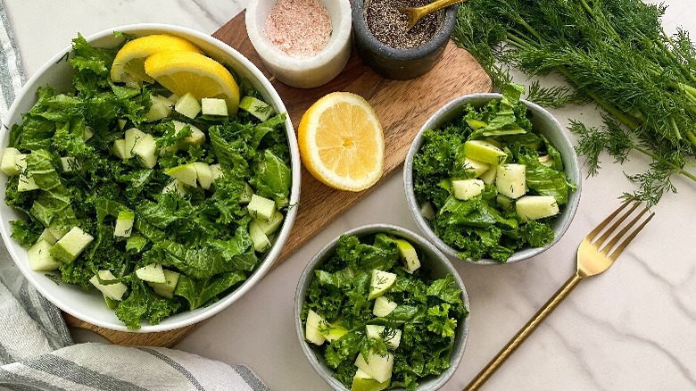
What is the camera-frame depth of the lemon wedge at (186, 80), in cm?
44.5
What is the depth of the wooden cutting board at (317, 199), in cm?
52.1
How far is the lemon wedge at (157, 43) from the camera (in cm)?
45.5
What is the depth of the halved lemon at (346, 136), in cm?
48.1
